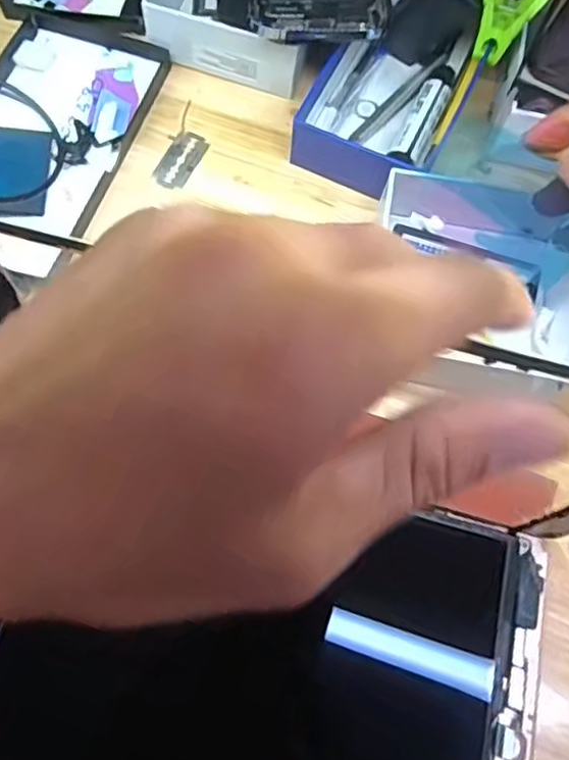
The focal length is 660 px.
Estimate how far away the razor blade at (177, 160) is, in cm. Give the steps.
Endpoints: (196, 134), (164, 188)
Physical size: about 4.0 cm
Apparent size = sqrt((196 - 164)^2 + (188 - 134)^2) = 63 px
Distance from the camera = focal length * physical size / apparent size = 660 * 4.0 / 63 = 41.9 cm
